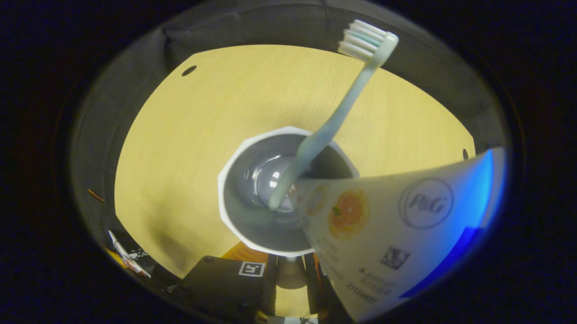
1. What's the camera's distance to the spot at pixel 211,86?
About 26.4 centimetres
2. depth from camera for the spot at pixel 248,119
About 24.2 centimetres
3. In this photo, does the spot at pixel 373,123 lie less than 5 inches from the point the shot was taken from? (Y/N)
N
